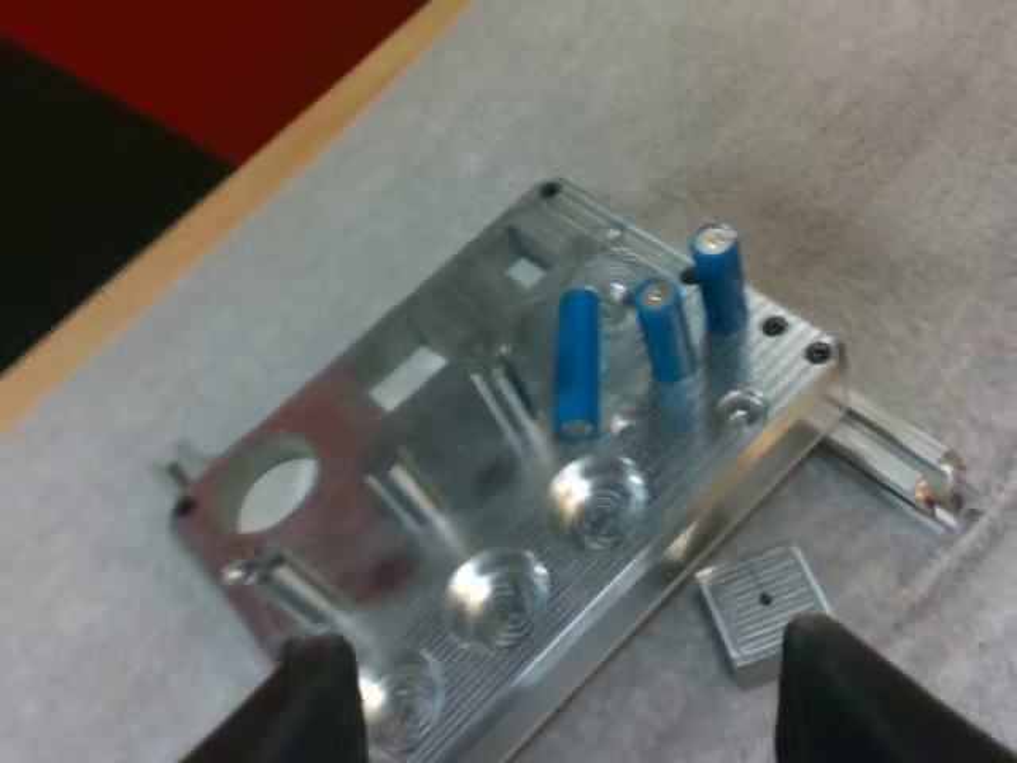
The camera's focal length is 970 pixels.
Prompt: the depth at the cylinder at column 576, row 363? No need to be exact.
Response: 39 centimetres

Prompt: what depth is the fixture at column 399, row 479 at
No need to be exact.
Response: 36 centimetres

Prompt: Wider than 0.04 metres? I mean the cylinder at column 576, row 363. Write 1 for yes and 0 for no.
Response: 0

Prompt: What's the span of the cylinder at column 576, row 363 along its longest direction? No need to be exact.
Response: 7 centimetres

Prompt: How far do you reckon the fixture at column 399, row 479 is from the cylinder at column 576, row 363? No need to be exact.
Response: 9 centimetres

